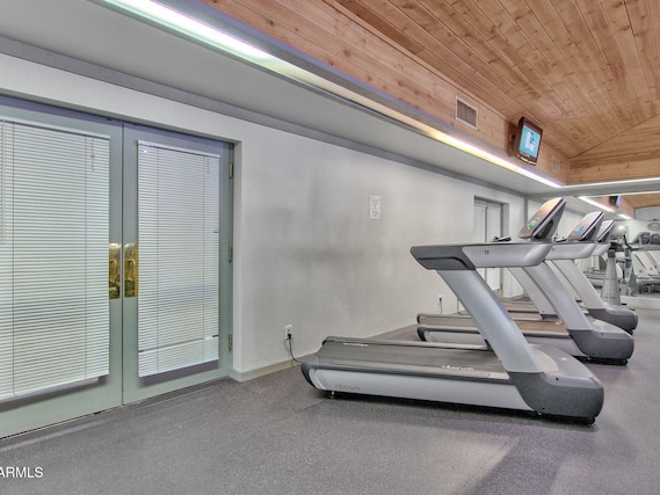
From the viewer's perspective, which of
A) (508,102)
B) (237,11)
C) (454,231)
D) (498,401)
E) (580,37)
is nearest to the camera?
(237,11)

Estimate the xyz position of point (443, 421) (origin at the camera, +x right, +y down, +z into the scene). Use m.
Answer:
(0.74, 1.13, 2.29)

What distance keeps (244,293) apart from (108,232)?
3.59 feet

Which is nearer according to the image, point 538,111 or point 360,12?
point 360,12

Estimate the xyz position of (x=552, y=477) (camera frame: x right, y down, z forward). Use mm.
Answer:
(1094, 1128, 1727)

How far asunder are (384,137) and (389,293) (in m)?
1.91

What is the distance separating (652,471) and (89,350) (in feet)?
10.8

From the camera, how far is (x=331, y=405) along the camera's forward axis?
8.37 feet

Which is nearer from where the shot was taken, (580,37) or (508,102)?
(580,37)

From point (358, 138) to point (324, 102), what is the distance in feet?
3.54

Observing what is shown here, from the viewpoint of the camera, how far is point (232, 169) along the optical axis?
3.07 m

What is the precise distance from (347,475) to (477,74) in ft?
11.0

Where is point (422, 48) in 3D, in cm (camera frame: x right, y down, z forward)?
(75, -160, 283)

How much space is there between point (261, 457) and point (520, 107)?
4.26 meters

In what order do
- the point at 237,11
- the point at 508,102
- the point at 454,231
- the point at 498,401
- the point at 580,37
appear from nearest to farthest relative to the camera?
the point at 237,11, the point at 498,401, the point at 580,37, the point at 508,102, the point at 454,231

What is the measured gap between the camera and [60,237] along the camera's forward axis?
2.24 meters

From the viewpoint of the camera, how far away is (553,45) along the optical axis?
285 cm

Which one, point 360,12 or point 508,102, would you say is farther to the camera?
point 508,102

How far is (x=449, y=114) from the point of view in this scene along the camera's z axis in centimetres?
336

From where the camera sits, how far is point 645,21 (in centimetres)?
264

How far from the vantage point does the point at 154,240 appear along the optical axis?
2.64 metres

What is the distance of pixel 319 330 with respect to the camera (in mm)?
3584

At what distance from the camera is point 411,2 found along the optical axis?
229cm
